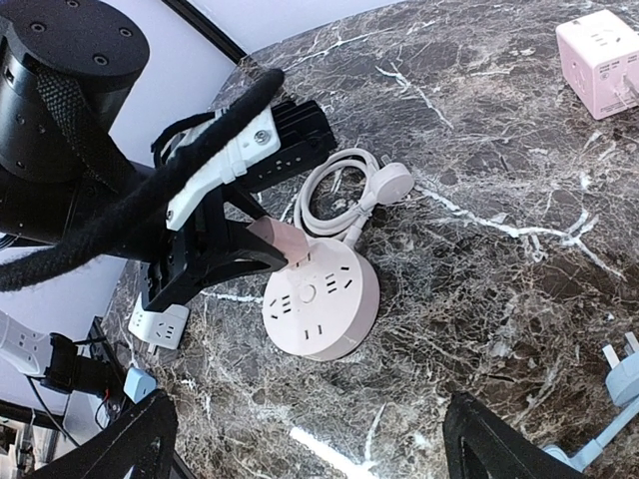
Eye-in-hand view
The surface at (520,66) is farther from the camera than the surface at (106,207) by 11.5 centimetres.
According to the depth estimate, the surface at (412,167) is 29.8 centimetres from the camera.
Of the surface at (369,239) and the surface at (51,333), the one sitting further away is the surface at (51,333).
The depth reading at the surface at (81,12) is 8.9 centimetres.
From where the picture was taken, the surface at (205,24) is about 69.7 centimetres away.
